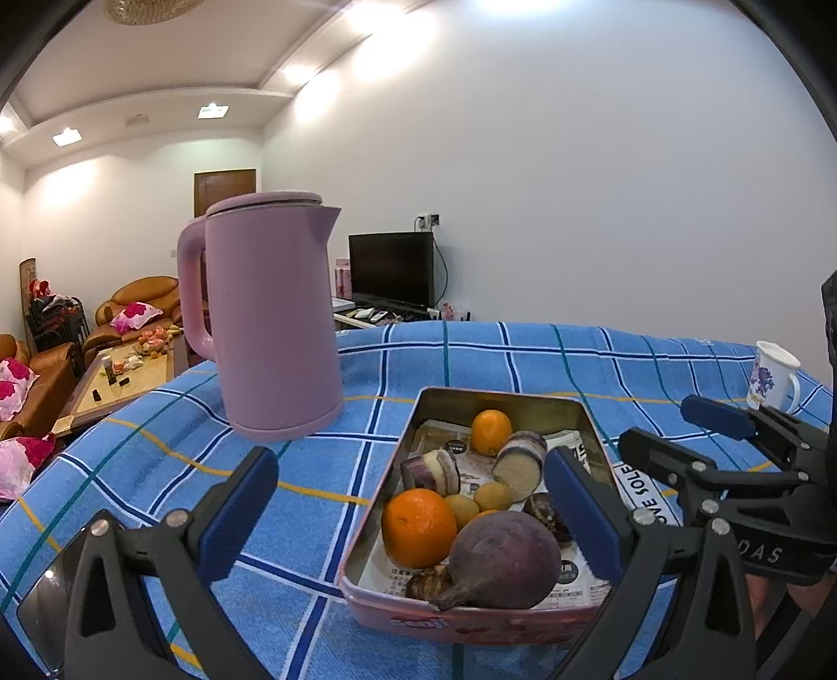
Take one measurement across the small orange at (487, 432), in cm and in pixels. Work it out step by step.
True span ≈ 4.0 cm
Edge pixels: (475, 451), (502, 411)
Span in pixels = sqrt((502 - 475)^2 + (451 - 411)^2) = 48 px
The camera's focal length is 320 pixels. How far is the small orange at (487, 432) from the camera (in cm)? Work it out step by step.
Depth = focal length * true span / span in pixels = 320 * 4.0 / 48 = 26.7 cm
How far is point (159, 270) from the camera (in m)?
2.915
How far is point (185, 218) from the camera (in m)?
2.983
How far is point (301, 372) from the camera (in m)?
0.280
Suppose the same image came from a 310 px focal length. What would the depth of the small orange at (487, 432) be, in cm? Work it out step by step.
Depth = focal length * true span / span in pixels = 310 * 4.0 / 48 = 25.8 cm
